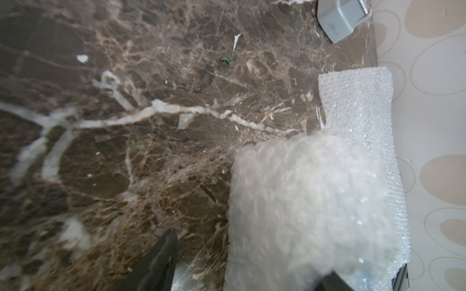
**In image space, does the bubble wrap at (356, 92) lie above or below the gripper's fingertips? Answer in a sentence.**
In the image, the bubble wrap at (356, 92) is above the gripper's fingertips.

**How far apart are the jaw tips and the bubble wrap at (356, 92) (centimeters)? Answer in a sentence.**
The bubble wrap at (356, 92) is 29.3 centimetres away.

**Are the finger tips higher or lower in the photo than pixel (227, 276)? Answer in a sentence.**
In the photo, the finger tips appear higher than pixel (227, 276).

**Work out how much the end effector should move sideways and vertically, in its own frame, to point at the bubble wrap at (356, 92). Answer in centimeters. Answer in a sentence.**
Move 20.3 centimetres to the right and 4.1 centimetres up.

